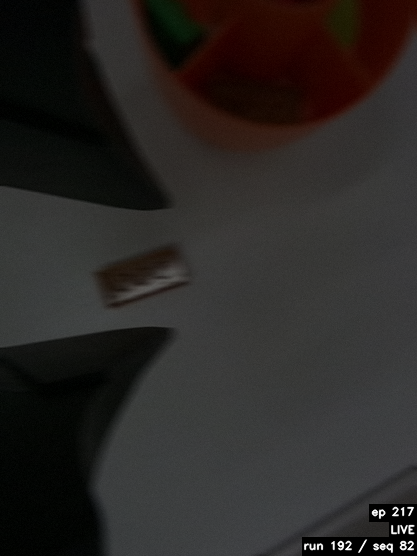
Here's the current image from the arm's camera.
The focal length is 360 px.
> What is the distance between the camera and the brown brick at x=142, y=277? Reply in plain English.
28.6 cm or so.
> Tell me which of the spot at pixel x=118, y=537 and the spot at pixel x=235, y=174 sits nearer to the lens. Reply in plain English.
Closer: the spot at pixel x=235, y=174
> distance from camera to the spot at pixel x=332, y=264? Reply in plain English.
The spot at pixel x=332, y=264 sits about 30.0 cm away.
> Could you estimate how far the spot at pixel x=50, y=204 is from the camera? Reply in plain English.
I'd estimate 27.2 cm.
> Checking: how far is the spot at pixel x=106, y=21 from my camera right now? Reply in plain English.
Close to 25.5 cm.
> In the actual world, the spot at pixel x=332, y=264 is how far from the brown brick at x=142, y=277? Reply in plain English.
Approximately 15.8 cm.
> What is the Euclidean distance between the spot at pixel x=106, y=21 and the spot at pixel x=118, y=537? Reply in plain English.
Approximately 43.0 cm.
